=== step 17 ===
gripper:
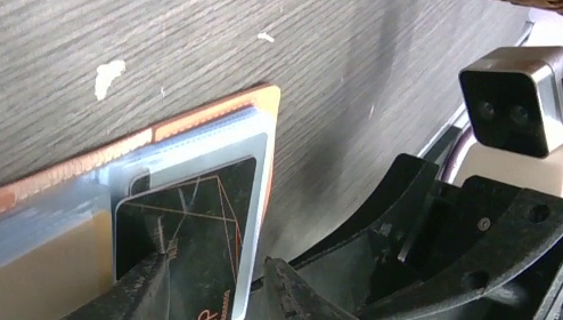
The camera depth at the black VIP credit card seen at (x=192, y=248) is 0.157 metres.
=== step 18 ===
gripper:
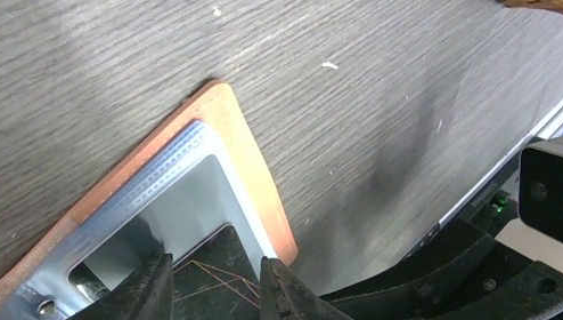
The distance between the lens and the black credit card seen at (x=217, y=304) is 0.170 metres.
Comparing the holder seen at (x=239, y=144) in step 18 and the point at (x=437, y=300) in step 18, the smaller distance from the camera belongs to the holder seen at (x=239, y=144) in step 18.
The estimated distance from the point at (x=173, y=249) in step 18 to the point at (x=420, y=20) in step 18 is 0.148 metres.
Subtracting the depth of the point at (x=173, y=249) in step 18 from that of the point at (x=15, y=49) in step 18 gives -0.048 metres.
